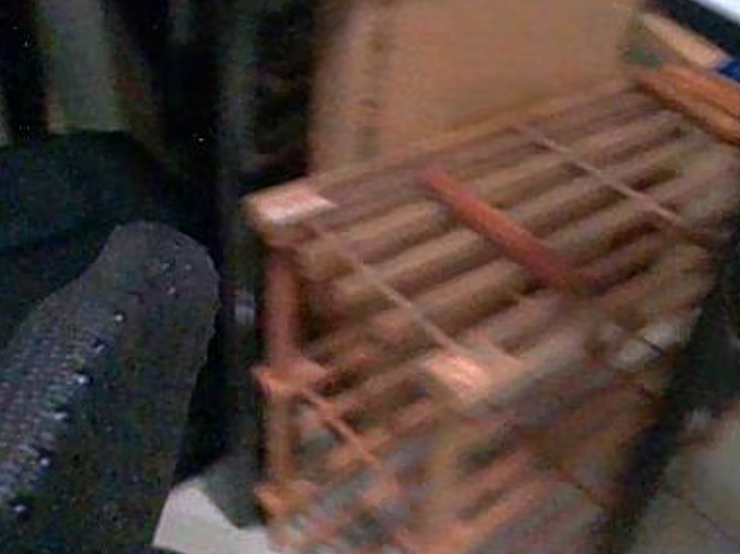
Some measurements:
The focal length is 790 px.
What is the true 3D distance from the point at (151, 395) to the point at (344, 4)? 0.592 m
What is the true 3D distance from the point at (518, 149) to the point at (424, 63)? 0.120 m
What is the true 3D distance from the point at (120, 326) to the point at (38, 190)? 1.008 m
